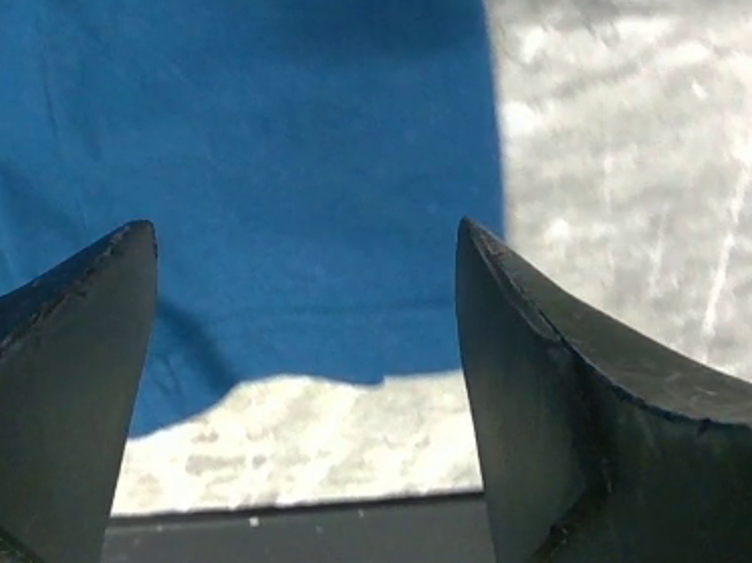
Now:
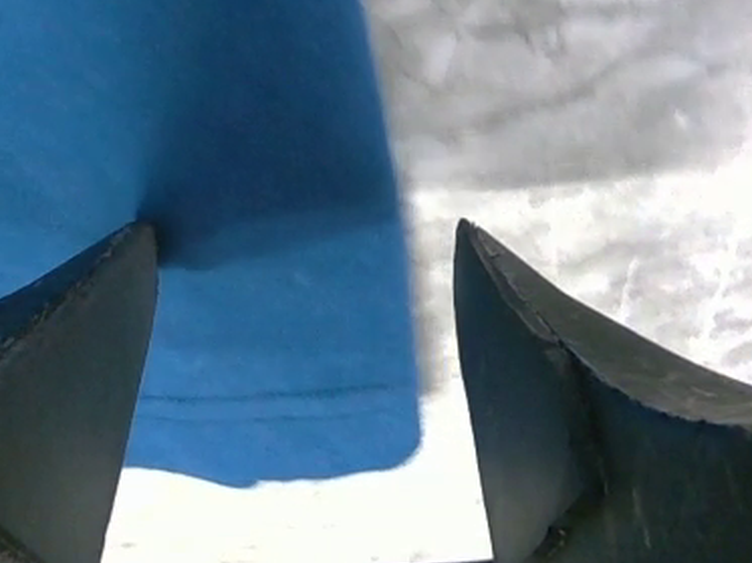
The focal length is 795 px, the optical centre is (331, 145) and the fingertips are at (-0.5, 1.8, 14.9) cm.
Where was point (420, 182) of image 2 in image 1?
[513, 138]
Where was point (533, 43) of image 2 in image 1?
[595, 33]
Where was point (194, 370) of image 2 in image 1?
[335, 283]
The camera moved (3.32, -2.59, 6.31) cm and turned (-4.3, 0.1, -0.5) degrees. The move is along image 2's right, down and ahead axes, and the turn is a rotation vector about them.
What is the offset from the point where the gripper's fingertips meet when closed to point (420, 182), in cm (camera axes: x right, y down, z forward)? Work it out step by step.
Match in image 1: (513, 138)
Lens distortion: small
With the camera's turn undone = (513, 138) rotated by (4.3, -0.1, 0.5) degrees = (512, 80)
Parallax in y = 80 - 182 = -102 px
Pixels from centre = 80 - 145 = -65 px
Depth = (focal length * move down - pixels from centre * move ahead) / parallax = (795 * (-2.59) - (-65) * 6.31) / (-102) = (-2059.05 - (-410.15)) / (-102) = -1648.9 / (-102) = 16.2 cm
Right of the camera = (x - centre x) * depth / focal length = (420 - 331) * 16.2 / 795 = 1.8 cm
Down from the camera = (y - centre y) * depth / focal length = (182 - 145) * 16.2 / 795 = 0.8 cm
From the fingertips = (right, down, depth) - fingertips = (1.8, 0.8, 16.2) - (-0.5, 1.8, 14.9) = (2.3, -1.0, 1.3) cm
Would the fingertips close on that exact spot? no
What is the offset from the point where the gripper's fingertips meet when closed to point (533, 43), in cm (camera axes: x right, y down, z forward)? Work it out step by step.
Match in image 1: (595, 33)
Lens distortion: small
With the camera's turn undone = (595, 33) rotated by (4.3, -0.1, 0.5) degrees = (598, -26)
Parallax in y = -26 - 43 = -69 px
Pixels from centre = -26 - 145 = -171 px
Depth = (focal length * move down - pixels from centre * move ahead) / parallax = (795 * (-2.59) - (-171) * 6.31) / (-69) = (-2059.05 - (-1079.01)) / (-69) = -980.04 / (-69) = 14.2 cm
Right of the camera = (x - centre x) * depth / focal length = (533 - 331) * 14.2 / 795 = 3.6 cm
Down from the camera = (y - centre y) * depth / focal length = (43 - 145) * 14.2 / 795 = -1.8 cm
From the fingertips = (right, down, depth) - fingertips = (3.6, -1.8, 14.2) - (-0.5, 1.8, 14.9) = (4.1, -3.6, -0.7) cm
Would the fingertips close on that exact spot? no
